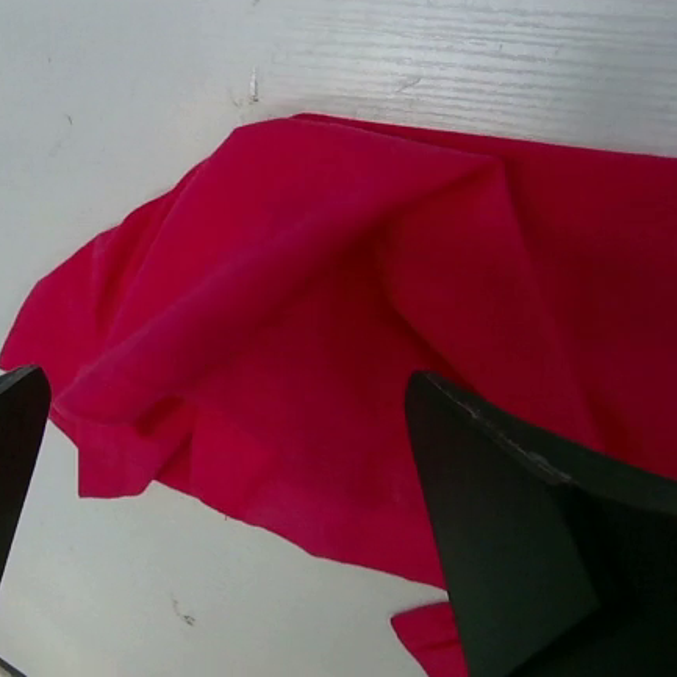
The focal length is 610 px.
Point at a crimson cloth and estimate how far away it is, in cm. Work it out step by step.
Position in the image: (229, 344)
Edge pixels: (360, 565), (412, 129)
Size in pixels = √((412 - 360)² + (565 - 129)²) = 439 px
Actual size ≈ 17.2 cm
Depth = focal length · actual size / size in pixels = 610 · 17.2 / 439 = 23.9 cm
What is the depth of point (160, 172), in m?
0.264
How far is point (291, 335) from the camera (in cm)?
23.4
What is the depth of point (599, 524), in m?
0.070
